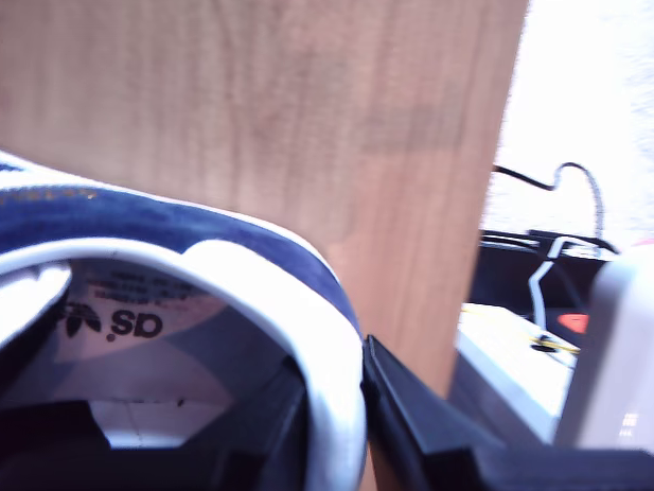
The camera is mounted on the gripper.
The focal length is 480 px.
> Is the separation between the spot at (x=479, y=181) and the camera under 20 inches?
Yes.
> distance camera the spot at (x=385, y=466)
(in inches)
3.9 inches.
> Compute the norm of the vector from the spot at (x=361, y=280) to the spot at (x=385, y=466). (in inches)
4.0 inches.
> How far off is the spot at (x=466, y=265) from whoever took this picture, in inches?
7.9 inches.
> the spot at (x=208, y=45) further from lens than the spot at (x=642, y=83)
No.
> Can you measure the spot at (x=208, y=45) to the spot at (x=289, y=93), in inches?
1.3 inches.
> Give me the direct distance from the spot at (x=642, y=83) to the spot at (x=466, y=265). (in inches)
42.4 inches.
